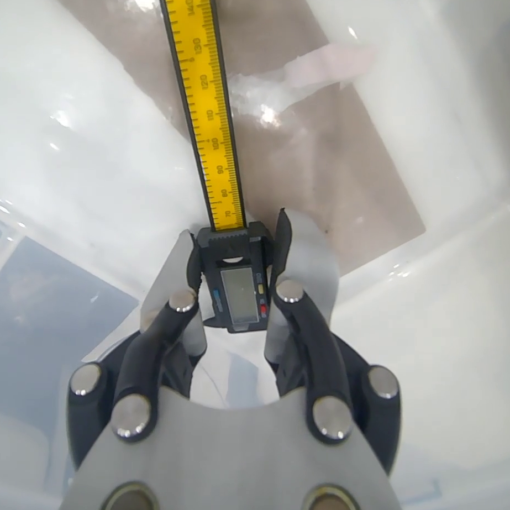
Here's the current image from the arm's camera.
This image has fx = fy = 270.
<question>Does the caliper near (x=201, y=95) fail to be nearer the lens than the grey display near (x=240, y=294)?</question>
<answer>no</answer>
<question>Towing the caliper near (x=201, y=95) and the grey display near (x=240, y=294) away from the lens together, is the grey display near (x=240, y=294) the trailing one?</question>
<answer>no</answer>
